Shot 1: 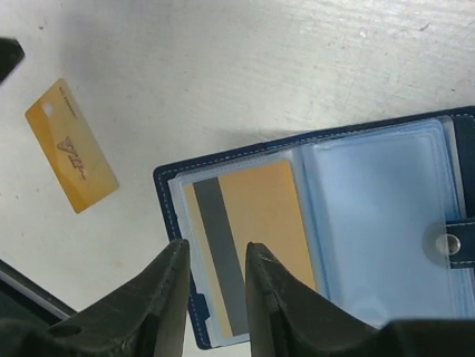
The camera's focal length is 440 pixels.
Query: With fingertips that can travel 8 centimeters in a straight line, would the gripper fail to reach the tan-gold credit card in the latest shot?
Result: yep
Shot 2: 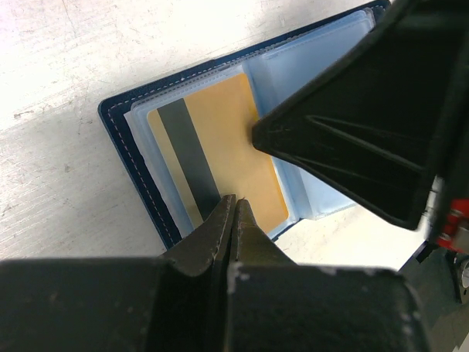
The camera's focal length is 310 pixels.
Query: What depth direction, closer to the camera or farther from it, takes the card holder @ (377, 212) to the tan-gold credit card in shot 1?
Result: farther
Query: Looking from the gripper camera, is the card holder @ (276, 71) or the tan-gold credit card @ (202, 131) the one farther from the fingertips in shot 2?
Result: the card holder
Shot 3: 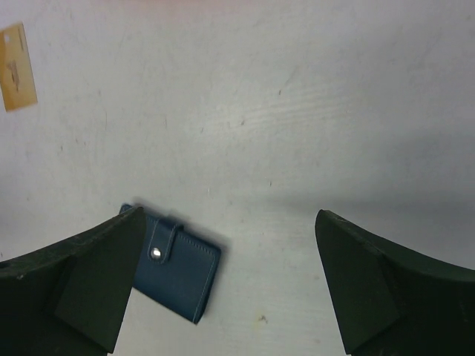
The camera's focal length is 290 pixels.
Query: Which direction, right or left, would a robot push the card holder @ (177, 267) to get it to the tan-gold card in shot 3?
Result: left
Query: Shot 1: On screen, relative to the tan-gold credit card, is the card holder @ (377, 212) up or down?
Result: down
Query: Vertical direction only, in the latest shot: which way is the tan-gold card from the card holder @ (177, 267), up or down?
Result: up
